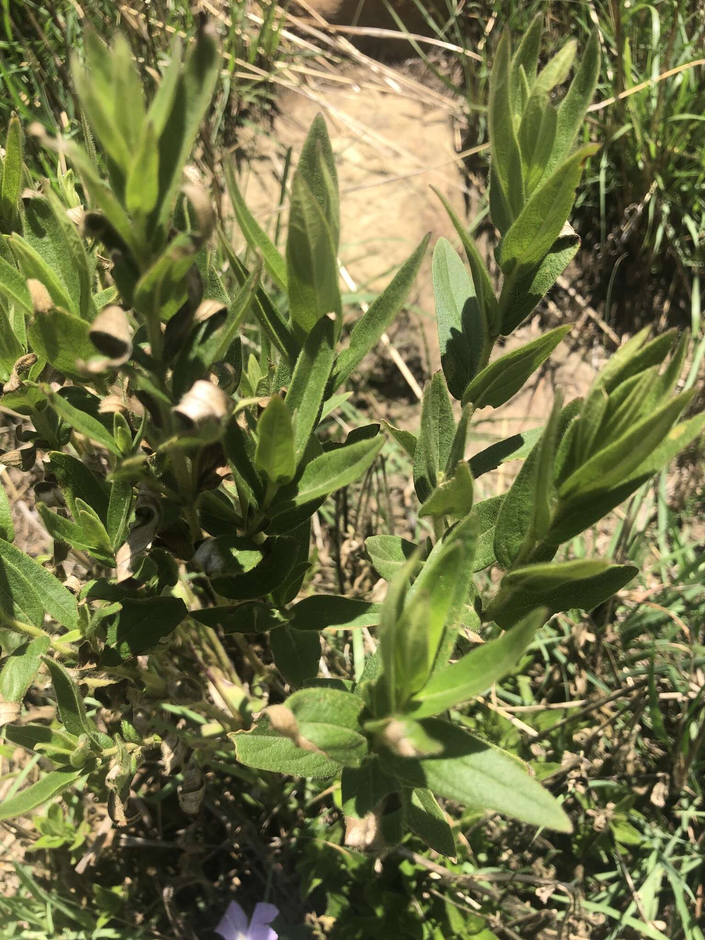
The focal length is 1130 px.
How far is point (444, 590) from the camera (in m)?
0.406
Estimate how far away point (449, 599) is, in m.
0.406
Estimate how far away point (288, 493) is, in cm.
45.1
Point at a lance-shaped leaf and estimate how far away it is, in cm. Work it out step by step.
Pixel: (183, 115)
Opposite edges: (151, 228), (208, 25)
Span in the image = sqrt((208 - 151)**2 + (228 - 25)**2) = 211 px
True span ~ 6.5 cm
Distance from the camera = focal length * true span / span in the image = 1130 * 6.5 / 211 = 34.8 cm
